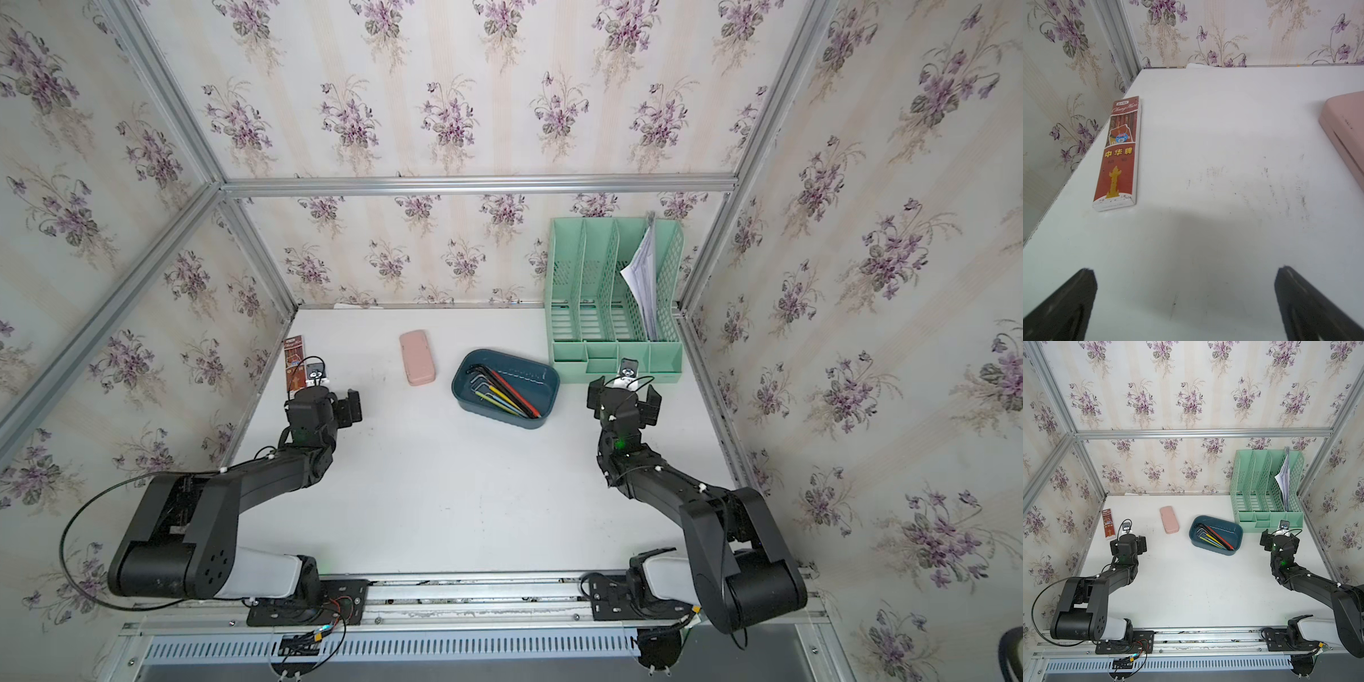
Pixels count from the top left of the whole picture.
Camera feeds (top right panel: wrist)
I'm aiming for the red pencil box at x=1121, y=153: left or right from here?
Left
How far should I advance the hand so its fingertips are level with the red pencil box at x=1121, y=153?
178 mm
